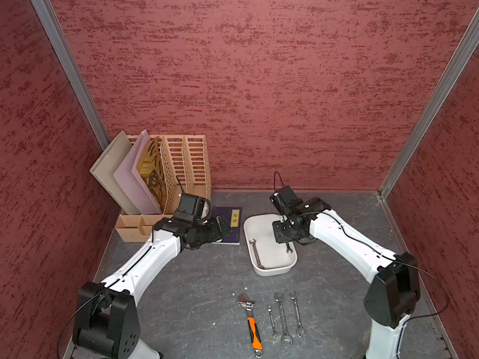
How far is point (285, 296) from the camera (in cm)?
91.8
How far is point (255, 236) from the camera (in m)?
1.076
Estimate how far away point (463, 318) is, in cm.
82.7
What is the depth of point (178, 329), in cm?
84.7
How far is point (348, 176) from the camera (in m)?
1.205
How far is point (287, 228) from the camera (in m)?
0.726
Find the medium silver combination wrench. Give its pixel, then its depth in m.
(301, 331), 0.844 m
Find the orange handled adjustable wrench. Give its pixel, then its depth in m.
(244, 301), 0.897 m
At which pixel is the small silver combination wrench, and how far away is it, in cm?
(275, 333), 84.1 cm
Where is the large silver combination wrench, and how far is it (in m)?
(287, 340), 0.827 m
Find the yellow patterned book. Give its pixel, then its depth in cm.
(152, 170), 100.9 cm
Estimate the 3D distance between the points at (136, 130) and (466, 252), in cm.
119.4
